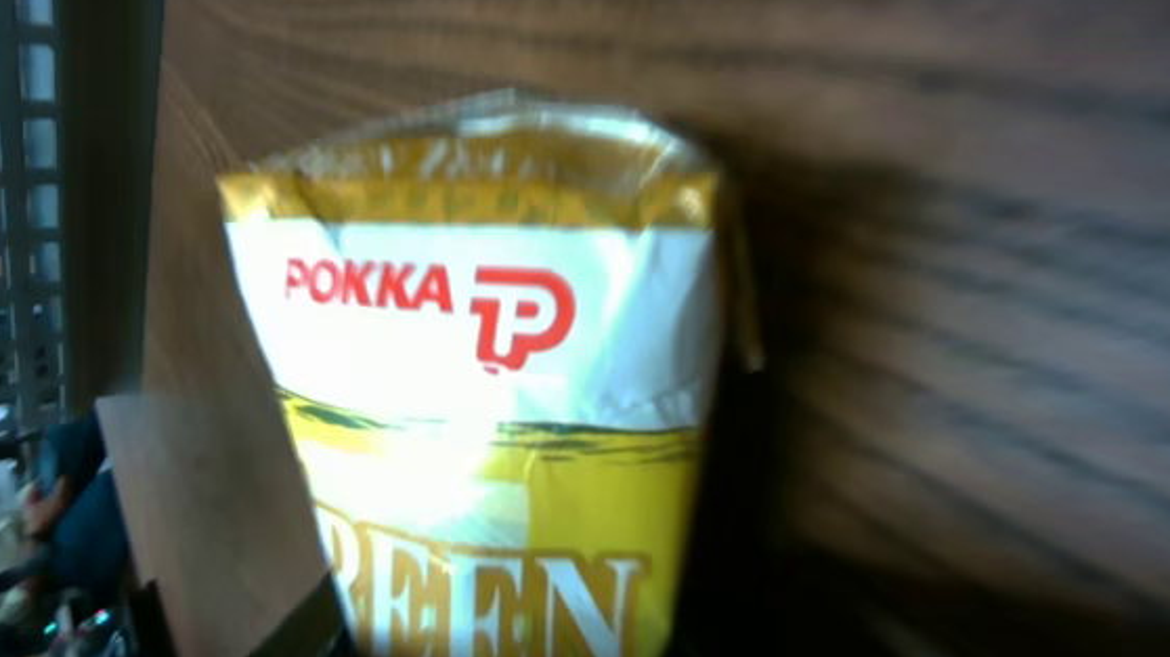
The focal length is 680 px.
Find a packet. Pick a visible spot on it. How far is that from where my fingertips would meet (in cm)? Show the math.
Where the fingertips would meet: at (510, 562), depth ≈ 9.5 cm
Packet: at (472, 248), depth ≈ 5.6 cm
Forward = object depth - fingertip depth = 5.6 - 9.5 = -3.9 cm
Right of the fingertips ≈ -0.3 cm
Down from the fingertips ≈ -4.0 cm
Straight-line distance = √(forward² + right² + down²) = √((-3.9)² + (-0.3)² + (-4.0)²) = 5.6 cm
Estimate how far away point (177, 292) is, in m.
0.345
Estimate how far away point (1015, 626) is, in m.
0.069
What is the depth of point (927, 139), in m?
0.072
